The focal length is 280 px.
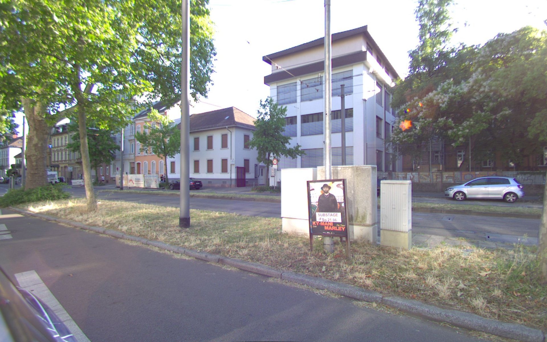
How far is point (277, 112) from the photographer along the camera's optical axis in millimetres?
27954

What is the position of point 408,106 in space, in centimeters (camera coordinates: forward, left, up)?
(2346, -1151, 513)

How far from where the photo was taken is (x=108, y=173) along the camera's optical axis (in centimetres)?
5640

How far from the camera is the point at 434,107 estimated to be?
2401 centimetres

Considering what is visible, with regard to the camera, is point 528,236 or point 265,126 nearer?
point 528,236

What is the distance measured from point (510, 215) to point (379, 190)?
8.54 meters

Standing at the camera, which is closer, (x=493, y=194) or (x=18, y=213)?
(x=18, y=213)

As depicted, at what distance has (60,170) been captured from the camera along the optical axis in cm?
7149

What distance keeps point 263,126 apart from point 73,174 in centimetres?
6051

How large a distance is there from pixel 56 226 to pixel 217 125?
3077 centimetres

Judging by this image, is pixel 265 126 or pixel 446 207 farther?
pixel 265 126

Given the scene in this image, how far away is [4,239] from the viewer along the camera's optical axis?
6.72 metres

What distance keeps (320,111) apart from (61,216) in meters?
25.0

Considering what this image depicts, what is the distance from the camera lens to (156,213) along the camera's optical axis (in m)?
9.44

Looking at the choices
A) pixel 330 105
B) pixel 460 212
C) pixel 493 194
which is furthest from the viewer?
pixel 493 194

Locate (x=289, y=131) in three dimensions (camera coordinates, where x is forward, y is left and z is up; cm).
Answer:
(3239, -230, 426)

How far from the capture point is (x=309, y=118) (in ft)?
102

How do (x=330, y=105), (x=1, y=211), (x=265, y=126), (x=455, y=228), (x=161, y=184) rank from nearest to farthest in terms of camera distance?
1. (x=330, y=105)
2. (x=455, y=228)
3. (x=1, y=211)
4. (x=265, y=126)
5. (x=161, y=184)

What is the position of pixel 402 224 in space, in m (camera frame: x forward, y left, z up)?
(9.26, -4.34, -1.71)

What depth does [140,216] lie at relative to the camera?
874 cm

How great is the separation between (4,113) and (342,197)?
25.4 metres

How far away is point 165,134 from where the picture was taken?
125ft

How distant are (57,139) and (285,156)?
7248 centimetres
